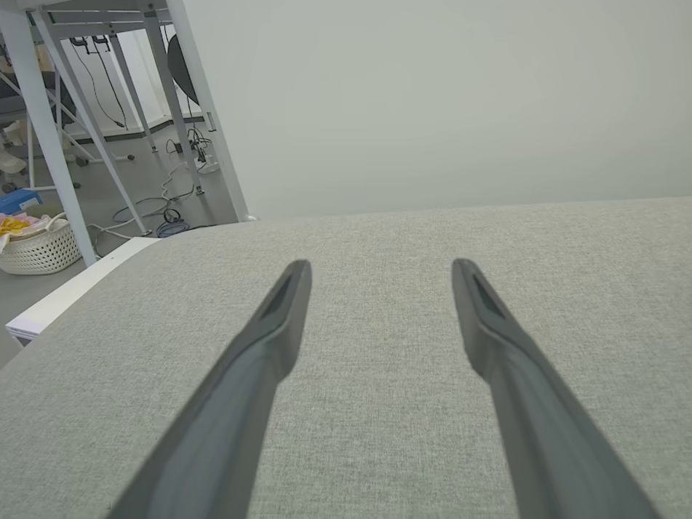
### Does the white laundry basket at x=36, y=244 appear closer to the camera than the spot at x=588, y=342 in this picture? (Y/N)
N.

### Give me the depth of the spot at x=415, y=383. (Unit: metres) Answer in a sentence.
The depth of the spot at x=415, y=383 is 0.221 m.

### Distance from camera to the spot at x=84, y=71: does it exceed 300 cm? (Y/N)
N.

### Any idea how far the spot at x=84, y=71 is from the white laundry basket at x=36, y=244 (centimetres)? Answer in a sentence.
As the crow flies, the spot at x=84, y=71 to the white laundry basket at x=36, y=244 is 158.3 cm.

